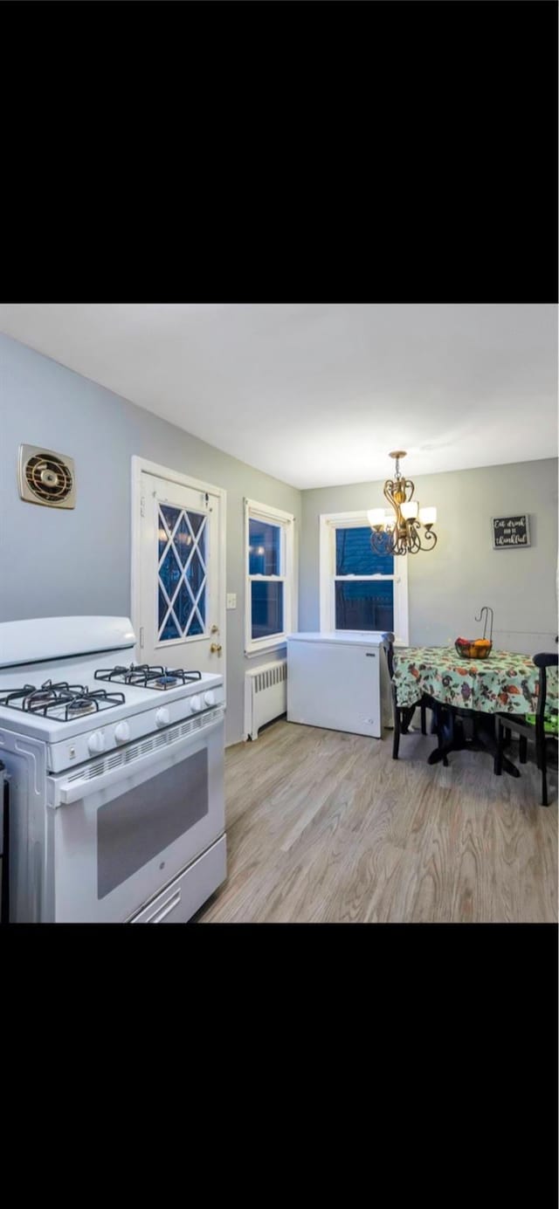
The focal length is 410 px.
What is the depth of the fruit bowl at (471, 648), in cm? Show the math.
Opposite edges: (454, 647), (492, 649)
Real size ≈ 25.8 cm
Size in pixels = √((492 - 454)² + (649 - 647)²) = 38 px
Depth = focal length × real size / size in pixels = 410 × 25.8 / 38 = 278.4 cm
